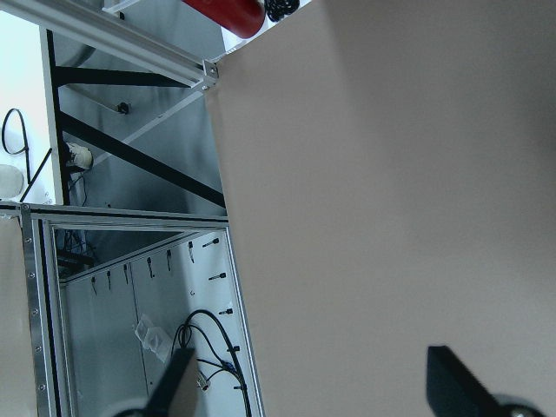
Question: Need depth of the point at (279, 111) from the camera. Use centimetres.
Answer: About 49.6 cm.

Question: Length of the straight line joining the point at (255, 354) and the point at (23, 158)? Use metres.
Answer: That's roughly 0.847 m.

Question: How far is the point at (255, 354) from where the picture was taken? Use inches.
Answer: Maybe 19.5 in.

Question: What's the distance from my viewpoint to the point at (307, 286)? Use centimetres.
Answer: It's 46.7 cm away.

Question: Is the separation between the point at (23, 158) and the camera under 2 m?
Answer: Yes.

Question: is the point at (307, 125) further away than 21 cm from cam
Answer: Yes.

